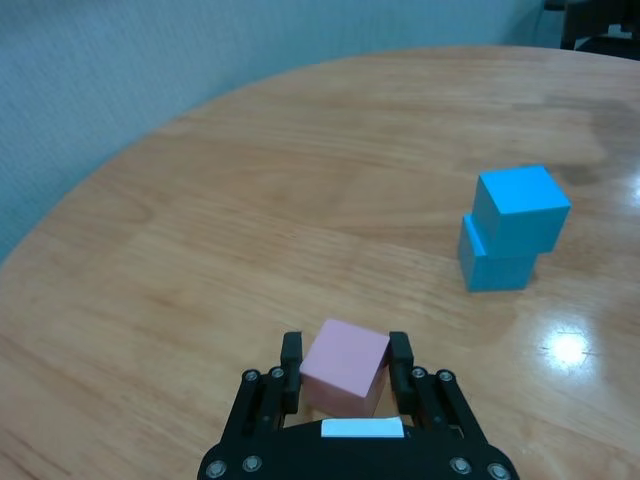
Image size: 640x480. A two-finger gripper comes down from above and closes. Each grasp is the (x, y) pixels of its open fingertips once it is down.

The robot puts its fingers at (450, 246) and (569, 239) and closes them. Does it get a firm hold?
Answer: Yes

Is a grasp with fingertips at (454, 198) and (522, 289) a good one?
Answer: Yes

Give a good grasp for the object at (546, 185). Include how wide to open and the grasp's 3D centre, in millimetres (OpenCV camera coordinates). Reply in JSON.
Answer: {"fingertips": [[437, 245], [581, 235]], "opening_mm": 68, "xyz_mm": [96, -2, 195]}

